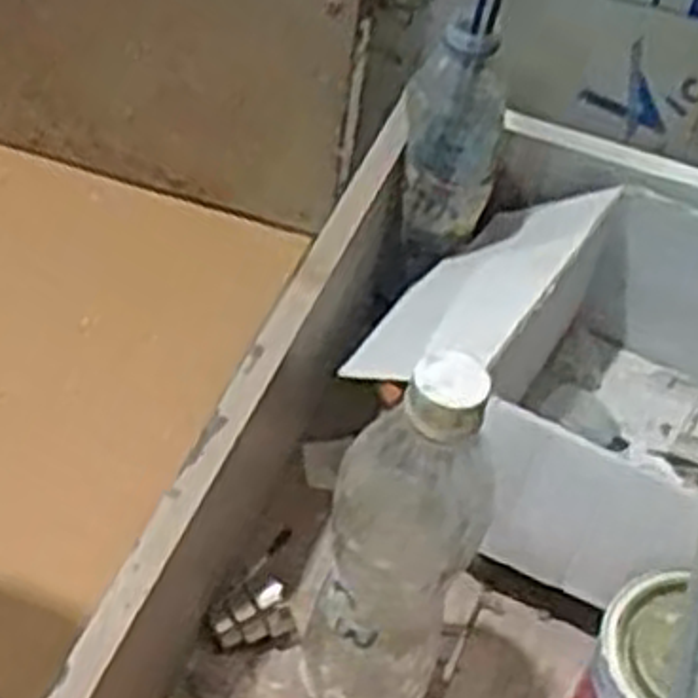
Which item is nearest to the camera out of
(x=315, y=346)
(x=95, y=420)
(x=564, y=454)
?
(x=564, y=454)

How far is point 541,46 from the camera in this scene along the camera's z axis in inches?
31.97

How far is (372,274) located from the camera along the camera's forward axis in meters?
0.803

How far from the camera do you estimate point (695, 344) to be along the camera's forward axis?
32.87 inches

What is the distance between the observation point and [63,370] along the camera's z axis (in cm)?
108.0

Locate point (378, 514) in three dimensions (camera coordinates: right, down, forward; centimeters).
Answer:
(1.2, 7.1, 53.2)

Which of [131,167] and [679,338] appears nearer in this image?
[679,338]

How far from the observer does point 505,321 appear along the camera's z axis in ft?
2.331

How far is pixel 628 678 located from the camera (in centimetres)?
58.0

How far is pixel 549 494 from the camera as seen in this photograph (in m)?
0.675

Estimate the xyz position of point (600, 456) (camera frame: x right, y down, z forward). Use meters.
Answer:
(0.129, 0.056, 0.652)

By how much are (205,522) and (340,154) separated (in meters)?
0.289

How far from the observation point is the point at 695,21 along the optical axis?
77.0 cm

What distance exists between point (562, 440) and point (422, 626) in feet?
0.458

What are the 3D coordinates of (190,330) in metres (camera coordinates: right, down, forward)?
(-0.130, -0.014, 1.027)

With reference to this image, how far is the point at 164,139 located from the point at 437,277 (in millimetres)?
258

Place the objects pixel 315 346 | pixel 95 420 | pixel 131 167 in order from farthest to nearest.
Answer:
1. pixel 95 420
2. pixel 131 167
3. pixel 315 346

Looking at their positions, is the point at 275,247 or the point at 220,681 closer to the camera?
the point at 220,681

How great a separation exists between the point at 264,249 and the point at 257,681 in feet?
1.280

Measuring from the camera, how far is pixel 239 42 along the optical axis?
2.829 ft

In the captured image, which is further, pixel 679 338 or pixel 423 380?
pixel 679 338

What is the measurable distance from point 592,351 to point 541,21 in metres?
0.211

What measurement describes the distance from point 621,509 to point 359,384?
176 millimetres
